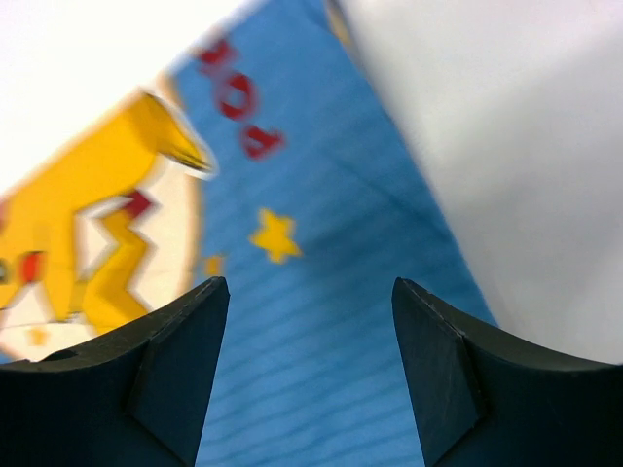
**Find the distance between the spot at pixel (523, 53) and the camera.**
143 millimeters

**Compute the norm of the vector from the spot at pixel (194, 258) to the spot at pixel (491, 348).**
161 millimeters

**Is the spot at pixel (380, 379) nearer to the camera than the spot at pixel (581, 44), or the other way round?**
The spot at pixel (581, 44)

